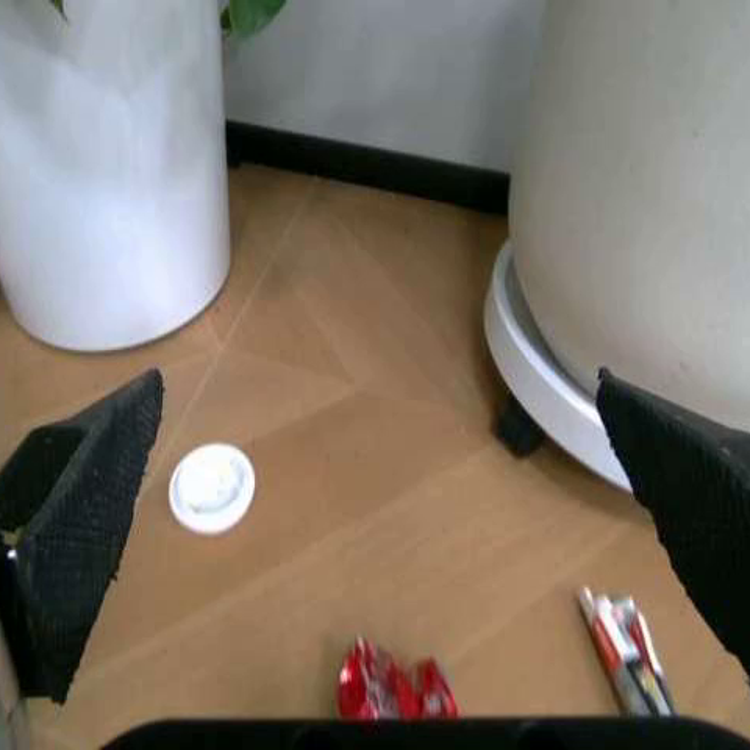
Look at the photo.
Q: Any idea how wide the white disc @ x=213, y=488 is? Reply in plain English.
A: roughly 0.094 meters
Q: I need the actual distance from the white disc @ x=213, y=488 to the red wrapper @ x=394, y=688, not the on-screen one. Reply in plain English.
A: Straight line: 0.255 meters.
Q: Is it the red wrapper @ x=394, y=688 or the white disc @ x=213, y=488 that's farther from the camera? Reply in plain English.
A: The white disc is more distant.
